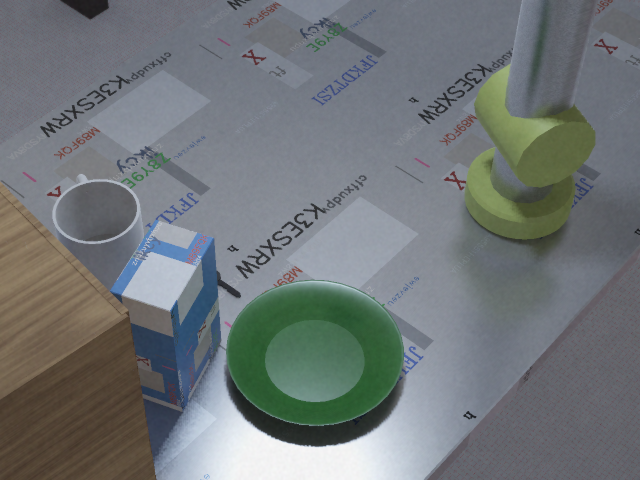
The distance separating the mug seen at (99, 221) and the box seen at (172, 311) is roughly 0.28m.
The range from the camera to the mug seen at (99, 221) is 1.29m.
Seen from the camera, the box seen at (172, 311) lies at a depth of 1.05m.
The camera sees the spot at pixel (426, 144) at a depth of 1.41m.
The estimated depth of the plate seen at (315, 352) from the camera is 1.21m.
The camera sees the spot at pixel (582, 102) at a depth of 1.46m.
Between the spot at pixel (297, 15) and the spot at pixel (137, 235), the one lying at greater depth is the spot at pixel (297, 15).
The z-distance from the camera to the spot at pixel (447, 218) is 1.33m.
